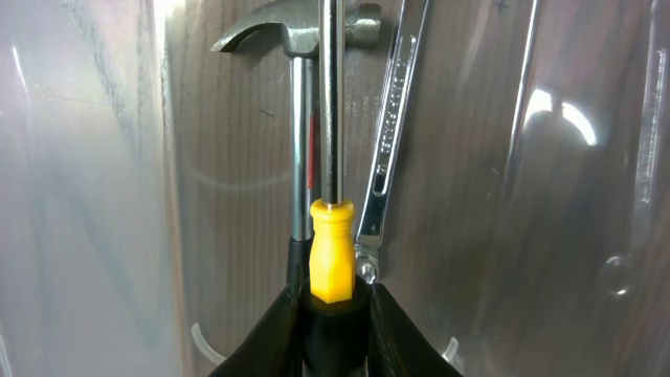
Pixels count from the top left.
I need to know which is nearer the camera, pixel (377, 295) or pixel (206, 187).

pixel (377, 295)

Pixel (18, 151) from pixel (355, 100), distance? Answer in meters.

0.166

Distance between pixel (206, 187) and pixel (377, 295) please
Answer in meters.

0.113

Is pixel (241, 201) in excess of 0.36 m from the lens? True or false?

False.

Checking: how far is pixel (221, 244) from my camera right now? Answer in meters.

0.176

Check: pixel (468, 93) nearer than 0.07 m to camera? True or false?

False.

